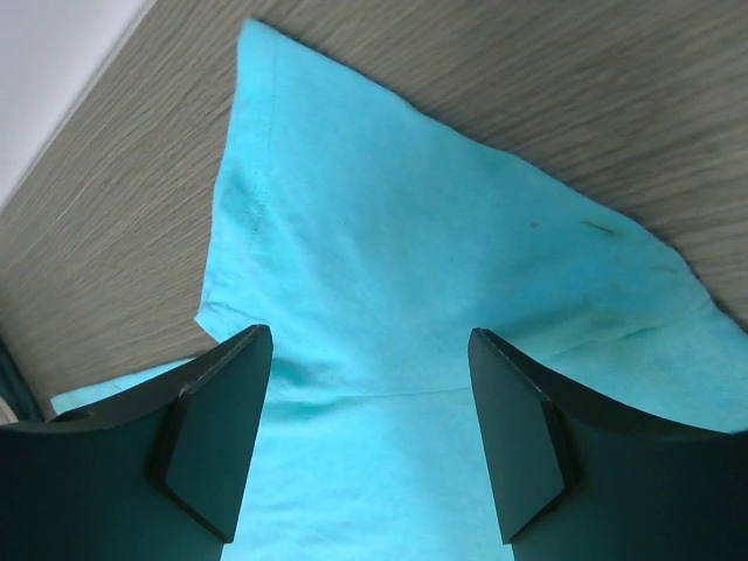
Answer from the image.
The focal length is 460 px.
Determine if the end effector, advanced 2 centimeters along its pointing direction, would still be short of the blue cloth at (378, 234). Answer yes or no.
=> yes
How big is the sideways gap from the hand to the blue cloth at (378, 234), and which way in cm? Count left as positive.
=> -0.3
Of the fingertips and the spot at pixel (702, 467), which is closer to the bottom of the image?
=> the spot at pixel (702, 467)
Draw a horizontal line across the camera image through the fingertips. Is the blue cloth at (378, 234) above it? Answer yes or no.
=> yes
